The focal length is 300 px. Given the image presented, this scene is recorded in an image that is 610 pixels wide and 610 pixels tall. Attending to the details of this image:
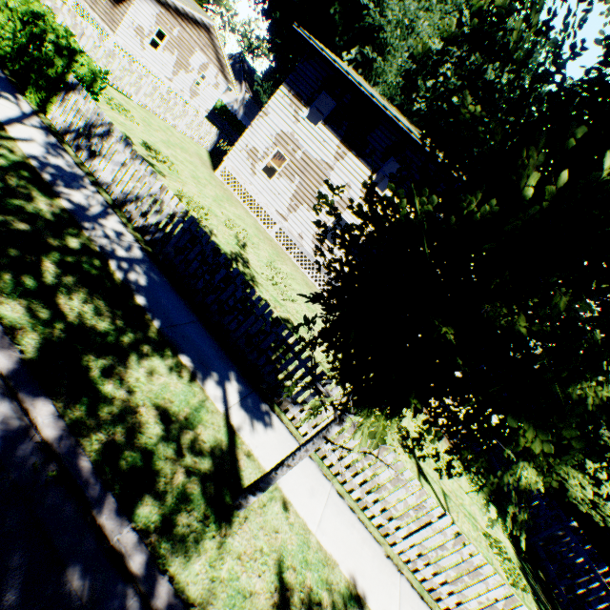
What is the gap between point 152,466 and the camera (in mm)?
3479

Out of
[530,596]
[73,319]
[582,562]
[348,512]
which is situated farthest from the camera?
[582,562]

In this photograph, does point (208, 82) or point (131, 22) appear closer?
point (131, 22)

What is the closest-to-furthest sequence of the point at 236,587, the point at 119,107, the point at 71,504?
the point at 71,504 < the point at 236,587 < the point at 119,107

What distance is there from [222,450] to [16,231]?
4.33m

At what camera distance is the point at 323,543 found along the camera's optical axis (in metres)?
4.50

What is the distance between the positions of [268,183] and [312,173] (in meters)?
2.52

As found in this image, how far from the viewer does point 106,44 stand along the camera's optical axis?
42.9ft

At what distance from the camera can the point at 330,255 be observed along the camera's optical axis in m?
16.0

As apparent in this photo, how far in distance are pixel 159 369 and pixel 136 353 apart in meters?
0.40

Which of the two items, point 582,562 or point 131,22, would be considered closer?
point 582,562

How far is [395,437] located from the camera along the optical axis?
30.6 feet

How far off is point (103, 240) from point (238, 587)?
228 inches

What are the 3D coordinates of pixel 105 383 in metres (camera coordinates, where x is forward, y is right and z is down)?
(3.76, -2.46, 0.97)

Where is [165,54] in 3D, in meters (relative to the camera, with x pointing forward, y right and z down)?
(23.50, -10.76, -19.28)

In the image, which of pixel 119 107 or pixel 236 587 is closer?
pixel 236 587

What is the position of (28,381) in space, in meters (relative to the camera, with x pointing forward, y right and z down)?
(3.16, -2.87, 0.80)

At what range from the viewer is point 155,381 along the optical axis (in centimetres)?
433

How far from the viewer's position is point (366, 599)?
4.36 m

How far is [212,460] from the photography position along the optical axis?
4094mm

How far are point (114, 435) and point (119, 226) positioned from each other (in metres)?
4.72

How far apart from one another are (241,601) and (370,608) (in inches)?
89.0

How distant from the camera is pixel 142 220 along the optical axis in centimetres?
690
